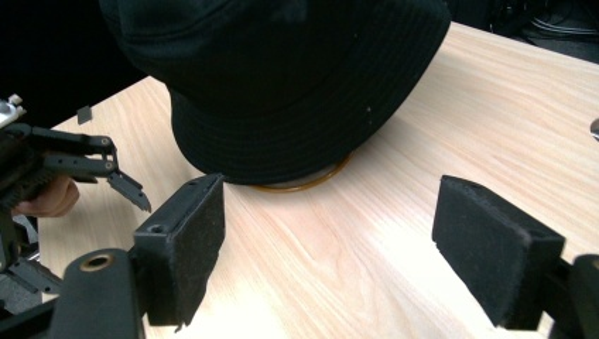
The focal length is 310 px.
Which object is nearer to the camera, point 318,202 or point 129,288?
point 129,288

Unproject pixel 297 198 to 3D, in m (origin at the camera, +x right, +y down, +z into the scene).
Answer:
(-0.001, 0.028, 0.310)

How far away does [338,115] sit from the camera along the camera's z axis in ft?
0.814

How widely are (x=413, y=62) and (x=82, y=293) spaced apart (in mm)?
246

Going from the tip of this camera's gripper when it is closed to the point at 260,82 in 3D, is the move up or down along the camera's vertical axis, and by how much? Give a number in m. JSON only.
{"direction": "up", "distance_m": 0.068}

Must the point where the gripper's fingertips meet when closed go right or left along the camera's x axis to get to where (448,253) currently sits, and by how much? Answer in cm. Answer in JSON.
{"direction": "right", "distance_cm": 3.6}

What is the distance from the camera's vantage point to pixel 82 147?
0.248 metres

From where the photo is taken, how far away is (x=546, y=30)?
4.484ft

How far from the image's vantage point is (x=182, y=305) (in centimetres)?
7.0

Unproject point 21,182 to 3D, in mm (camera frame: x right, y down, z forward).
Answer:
(-211, 10, 233)

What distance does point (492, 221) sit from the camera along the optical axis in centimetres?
7.3

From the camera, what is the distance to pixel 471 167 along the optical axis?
0.938 ft

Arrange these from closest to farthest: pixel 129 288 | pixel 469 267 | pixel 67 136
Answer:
pixel 129 288 < pixel 469 267 < pixel 67 136

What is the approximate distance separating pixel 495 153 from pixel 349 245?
0.544 ft

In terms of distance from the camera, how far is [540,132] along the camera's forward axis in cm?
29.2

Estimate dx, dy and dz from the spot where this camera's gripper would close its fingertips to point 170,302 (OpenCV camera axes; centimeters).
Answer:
(-3.8, 2.2, -4.4)

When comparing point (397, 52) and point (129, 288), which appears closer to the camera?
point (129, 288)

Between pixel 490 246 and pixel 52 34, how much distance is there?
3.972ft

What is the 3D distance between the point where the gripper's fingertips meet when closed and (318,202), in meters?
0.190

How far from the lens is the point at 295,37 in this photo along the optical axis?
0.602 feet

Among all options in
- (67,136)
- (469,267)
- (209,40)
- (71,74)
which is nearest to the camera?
(469,267)

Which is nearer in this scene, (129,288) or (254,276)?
(129,288)

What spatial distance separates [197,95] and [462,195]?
0.658 ft

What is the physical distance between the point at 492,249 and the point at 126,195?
0.847 ft

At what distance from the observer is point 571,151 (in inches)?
10.75

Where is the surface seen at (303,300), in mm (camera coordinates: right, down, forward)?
(4, 105, 248)

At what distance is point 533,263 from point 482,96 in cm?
32.7
